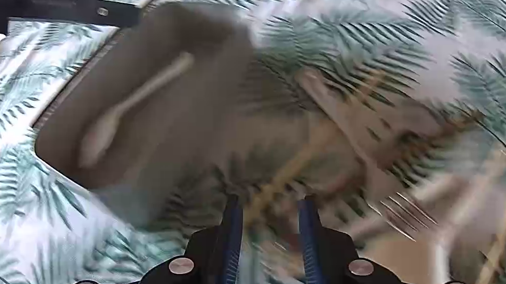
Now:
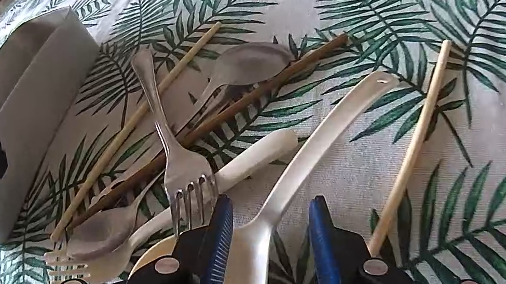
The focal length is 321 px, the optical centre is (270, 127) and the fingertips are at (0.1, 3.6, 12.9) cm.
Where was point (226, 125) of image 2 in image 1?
[401, 160]
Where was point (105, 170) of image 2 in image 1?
[293, 176]
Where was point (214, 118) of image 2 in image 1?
[395, 154]
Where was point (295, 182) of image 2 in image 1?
[458, 209]
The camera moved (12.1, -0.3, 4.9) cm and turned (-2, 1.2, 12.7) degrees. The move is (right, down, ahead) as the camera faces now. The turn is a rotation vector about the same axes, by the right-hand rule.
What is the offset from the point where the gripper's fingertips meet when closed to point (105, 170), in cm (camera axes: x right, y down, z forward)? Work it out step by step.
In image 1: (293, 176)
Lens distortion: too large to triangulate
Depth by eye ≈ 18.0 cm
Right of the camera ≈ -10.3 cm
Down from the camera ≈ 2.7 cm
From the fingertips = (right, down, depth) - fingertips = (-10.3, 2.7, 18.0) - (0.1, 3.6, 12.9) = (-10.4, -0.9, 5.1) cm
Between the fingers? no
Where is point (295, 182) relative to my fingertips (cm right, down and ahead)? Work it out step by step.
In image 1: (458, 209)
Lens distortion: too large to triangulate
Depth by eye ≈ 13.9 cm
Right of the camera = (x - centre x) · depth / focal length = (295 - 270) · 13.9 / 321 = 1.1 cm
Down from the camera = (y - centre y) · depth / focal length = (182 - 127) · 13.9 / 321 = 2.4 cm
From the fingertips = (right, down, depth) - fingertips = (1.1, 2.4, 13.9) - (0.1, 3.6, 12.9) = (1.0, -1.2, 1.0) cm
Between the fingers? maybe
